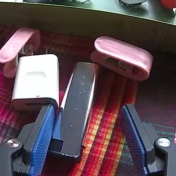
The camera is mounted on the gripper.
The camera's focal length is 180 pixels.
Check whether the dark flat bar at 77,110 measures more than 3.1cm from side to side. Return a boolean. False
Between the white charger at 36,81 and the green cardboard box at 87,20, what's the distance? About 7cm.
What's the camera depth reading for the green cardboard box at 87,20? About 15cm.
